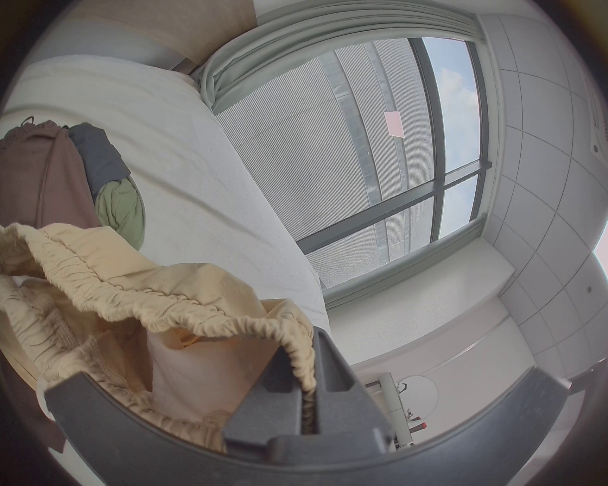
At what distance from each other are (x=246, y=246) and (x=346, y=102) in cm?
113.1

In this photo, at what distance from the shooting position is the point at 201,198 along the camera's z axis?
0.435 meters

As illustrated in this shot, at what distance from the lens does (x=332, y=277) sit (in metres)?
1.893

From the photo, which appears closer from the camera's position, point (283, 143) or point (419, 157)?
point (283, 143)

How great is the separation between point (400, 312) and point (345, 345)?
0.790 metres

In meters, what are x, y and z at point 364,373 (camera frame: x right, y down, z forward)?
(0.812, 1.728, 1.755)

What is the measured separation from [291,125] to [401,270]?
6.281 feet

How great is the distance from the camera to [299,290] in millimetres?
950

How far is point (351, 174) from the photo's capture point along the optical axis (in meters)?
1.256

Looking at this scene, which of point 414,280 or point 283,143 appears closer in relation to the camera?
point 283,143

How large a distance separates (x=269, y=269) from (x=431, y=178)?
1818 mm

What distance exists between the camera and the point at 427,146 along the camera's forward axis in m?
1.153

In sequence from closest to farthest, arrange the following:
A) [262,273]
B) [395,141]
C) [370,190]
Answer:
[262,273], [395,141], [370,190]

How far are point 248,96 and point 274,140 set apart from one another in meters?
0.342

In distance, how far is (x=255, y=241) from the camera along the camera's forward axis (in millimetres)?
688

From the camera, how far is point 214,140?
65.1 cm

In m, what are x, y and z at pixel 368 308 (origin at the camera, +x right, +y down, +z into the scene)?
(0.832, 0.830, 1.934)

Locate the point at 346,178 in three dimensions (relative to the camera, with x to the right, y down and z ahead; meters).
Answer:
(0.352, -0.533, 1.281)

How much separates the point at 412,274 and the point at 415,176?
4.093ft

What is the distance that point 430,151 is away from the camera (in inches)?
46.85

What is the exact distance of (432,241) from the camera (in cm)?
188.5

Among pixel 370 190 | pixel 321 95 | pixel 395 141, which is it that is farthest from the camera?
pixel 370 190
